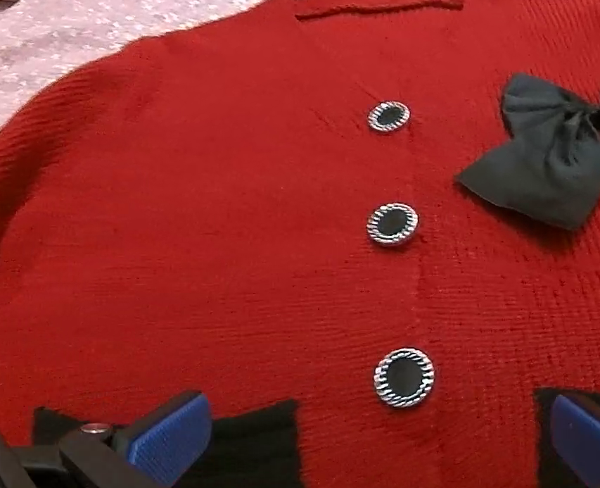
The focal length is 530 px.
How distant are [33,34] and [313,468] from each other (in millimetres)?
501

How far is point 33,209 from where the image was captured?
26.9 centimetres

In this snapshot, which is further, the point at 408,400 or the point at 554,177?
the point at 554,177

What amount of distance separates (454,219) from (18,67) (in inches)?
16.20

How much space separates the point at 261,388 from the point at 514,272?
11.2 centimetres

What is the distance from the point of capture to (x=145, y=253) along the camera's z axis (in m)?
0.239

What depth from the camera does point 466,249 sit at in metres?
0.212

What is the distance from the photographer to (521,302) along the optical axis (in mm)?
193

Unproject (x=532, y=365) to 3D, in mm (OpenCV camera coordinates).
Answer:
(86, 45, 178)

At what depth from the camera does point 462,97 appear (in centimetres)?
27.2

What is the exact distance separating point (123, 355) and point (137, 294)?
1.14 inches

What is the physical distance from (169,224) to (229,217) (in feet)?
0.099

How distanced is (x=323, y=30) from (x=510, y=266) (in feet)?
0.719

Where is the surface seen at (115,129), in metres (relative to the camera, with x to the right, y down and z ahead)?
(-0.113, -0.069, 0.301)

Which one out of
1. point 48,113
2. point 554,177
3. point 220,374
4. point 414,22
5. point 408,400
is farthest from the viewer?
point 414,22

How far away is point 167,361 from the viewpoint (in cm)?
20.5

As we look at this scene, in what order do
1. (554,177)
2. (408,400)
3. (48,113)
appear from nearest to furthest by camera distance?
(408,400), (554,177), (48,113)

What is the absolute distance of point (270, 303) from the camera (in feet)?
0.695

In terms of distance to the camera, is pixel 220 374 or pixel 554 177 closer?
pixel 220 374

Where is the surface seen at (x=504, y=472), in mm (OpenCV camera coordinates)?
(70, 81, 163)

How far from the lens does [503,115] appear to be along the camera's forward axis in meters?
0.255

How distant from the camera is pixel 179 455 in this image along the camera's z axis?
116 millimetres

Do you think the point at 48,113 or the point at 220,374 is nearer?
the point at 220,374
